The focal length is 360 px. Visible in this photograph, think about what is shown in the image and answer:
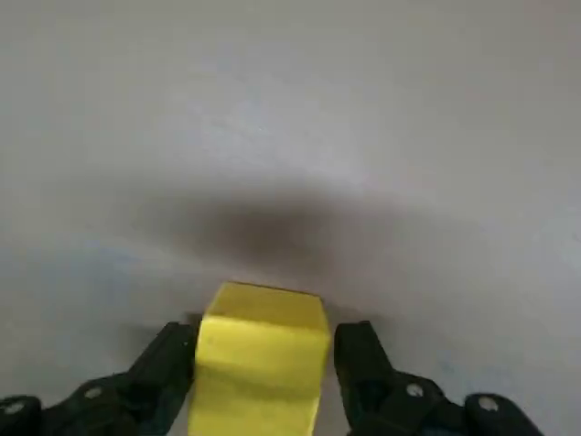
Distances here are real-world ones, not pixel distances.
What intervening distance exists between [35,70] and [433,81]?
0.19 metres

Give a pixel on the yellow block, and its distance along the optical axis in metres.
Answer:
[261,357], 0.129 metres

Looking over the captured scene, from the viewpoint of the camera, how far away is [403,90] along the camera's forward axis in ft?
0.56

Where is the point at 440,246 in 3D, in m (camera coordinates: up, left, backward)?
(-0.015, -0.076, -0.177)

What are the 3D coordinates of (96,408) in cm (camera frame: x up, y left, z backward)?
(-4.8, 4.9, -8.8)

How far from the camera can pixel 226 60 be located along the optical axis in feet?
0.55

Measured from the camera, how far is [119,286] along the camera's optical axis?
17.5 centimetres

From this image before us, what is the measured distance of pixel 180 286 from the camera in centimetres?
17.5

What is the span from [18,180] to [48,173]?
0.01 meters

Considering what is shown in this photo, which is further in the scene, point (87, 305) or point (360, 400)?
point (87, 305)

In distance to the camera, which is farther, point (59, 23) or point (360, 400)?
point (59, 23)

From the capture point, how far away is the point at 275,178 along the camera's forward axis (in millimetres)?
172

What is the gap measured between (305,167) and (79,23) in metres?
0.12

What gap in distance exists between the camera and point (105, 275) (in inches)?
6.84

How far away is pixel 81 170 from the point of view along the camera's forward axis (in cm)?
16.9

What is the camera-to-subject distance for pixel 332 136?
0.561 ft

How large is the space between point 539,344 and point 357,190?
12.8 centimetres
